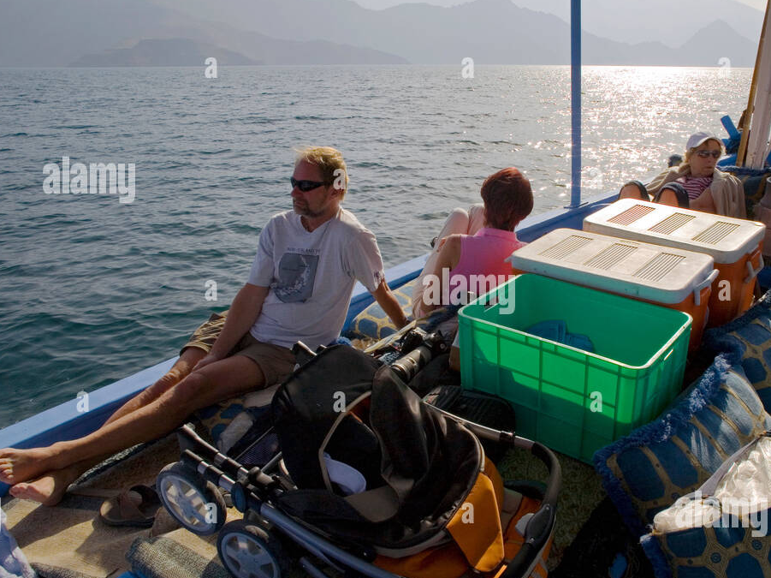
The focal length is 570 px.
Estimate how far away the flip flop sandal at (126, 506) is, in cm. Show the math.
Opposite edges: (100, 507), (160, 507)
Actual size ~ 29.3 cm
Size in pixels = 160 - 100 = 60 px
Depth = focal length * actual size / size in pixels = 570 * 29.3 / 60 = 278.4 cm
